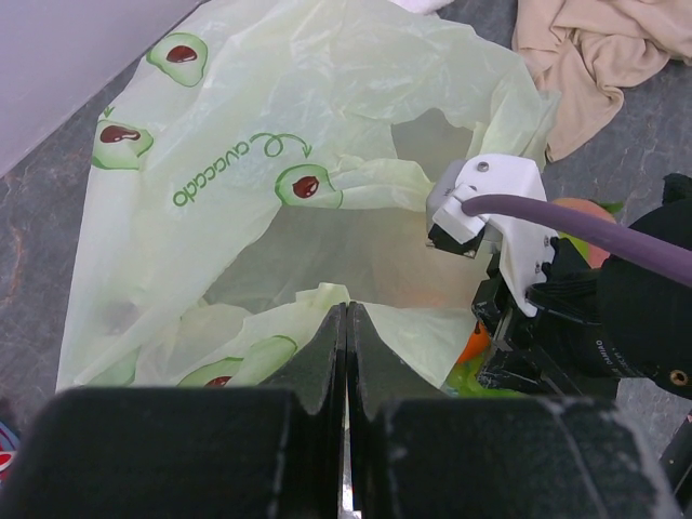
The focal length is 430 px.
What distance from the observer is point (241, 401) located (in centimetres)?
3.5

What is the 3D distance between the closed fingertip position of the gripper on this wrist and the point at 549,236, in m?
0.131

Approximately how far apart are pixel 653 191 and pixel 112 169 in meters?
0.510

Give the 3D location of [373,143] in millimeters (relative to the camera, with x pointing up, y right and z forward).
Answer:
(91, 17, 327)

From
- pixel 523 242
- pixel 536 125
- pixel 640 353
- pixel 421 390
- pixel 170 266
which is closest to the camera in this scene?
pixel 421 390

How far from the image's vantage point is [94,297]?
209 millimetres

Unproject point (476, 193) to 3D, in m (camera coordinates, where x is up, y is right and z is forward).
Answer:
(0.031, 0.056, 0.193)

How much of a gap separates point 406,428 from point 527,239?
0.603 ft

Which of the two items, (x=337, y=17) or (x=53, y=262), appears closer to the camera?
(x=337, y=17)

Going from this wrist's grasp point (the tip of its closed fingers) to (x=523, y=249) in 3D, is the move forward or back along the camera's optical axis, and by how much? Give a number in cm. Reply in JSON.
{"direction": "forward", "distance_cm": 4.6}

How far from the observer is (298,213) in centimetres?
44.9

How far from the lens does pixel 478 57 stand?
0.988ft

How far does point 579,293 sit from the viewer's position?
19.4cm

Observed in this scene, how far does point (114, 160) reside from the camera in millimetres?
239

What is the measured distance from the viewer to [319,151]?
0.310m

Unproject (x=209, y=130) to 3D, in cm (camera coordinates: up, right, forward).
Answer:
(8.5, -9.3, 27.4)

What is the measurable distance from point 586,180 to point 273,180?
0.352 metres

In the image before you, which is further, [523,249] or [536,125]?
[536,125]

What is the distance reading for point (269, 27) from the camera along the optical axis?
0.986 ft

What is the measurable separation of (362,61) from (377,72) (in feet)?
0.047

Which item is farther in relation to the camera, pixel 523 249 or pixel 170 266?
pixel 170 266

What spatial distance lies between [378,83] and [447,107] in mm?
54

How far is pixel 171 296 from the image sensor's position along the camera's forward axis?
0.790ft

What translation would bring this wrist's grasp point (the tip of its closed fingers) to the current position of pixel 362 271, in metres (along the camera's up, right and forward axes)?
(0.007, 0.013, 0.287)

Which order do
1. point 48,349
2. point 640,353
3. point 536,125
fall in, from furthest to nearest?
1. point 48,349
2. point 536,125
3. point 640,353

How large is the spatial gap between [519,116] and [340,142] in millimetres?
126

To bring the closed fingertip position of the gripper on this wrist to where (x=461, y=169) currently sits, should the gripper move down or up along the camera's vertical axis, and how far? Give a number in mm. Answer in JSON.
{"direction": "up", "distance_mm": 64}
